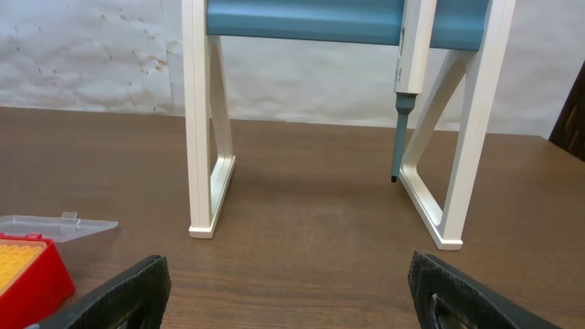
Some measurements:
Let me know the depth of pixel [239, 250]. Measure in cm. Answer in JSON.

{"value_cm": 33.2}

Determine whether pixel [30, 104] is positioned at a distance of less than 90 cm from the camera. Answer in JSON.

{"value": true}

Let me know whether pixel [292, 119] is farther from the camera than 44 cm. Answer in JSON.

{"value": true}

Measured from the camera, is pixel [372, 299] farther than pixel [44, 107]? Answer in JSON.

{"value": false}

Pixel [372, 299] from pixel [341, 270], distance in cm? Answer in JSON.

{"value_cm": 4.2}

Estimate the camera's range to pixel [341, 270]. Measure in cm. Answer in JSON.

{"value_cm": 31.7}

